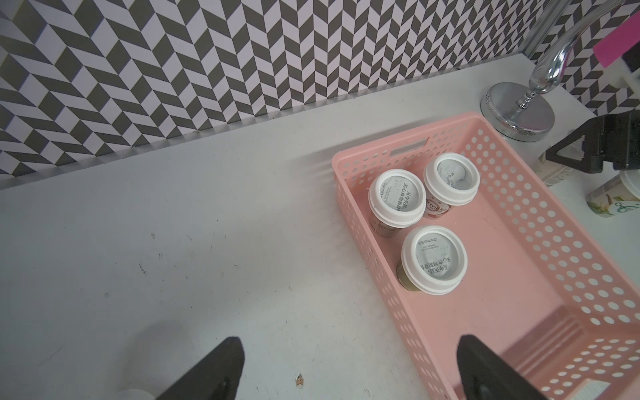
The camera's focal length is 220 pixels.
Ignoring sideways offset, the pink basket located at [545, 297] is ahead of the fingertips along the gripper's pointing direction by 170 millimetres.
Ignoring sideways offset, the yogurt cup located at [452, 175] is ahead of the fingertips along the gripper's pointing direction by 237 millimetres.
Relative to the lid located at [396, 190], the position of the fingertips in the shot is lower.
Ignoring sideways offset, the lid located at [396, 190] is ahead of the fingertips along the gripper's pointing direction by 205 millimetres.
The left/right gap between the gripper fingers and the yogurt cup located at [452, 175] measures 159 millimetres to the right.
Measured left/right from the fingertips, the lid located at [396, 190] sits 76 millimetres to the right.
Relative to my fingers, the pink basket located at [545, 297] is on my right.
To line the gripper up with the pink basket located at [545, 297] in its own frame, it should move 294 millimetres to the right and 155 millimetres down.
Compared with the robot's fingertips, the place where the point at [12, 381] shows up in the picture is lower.
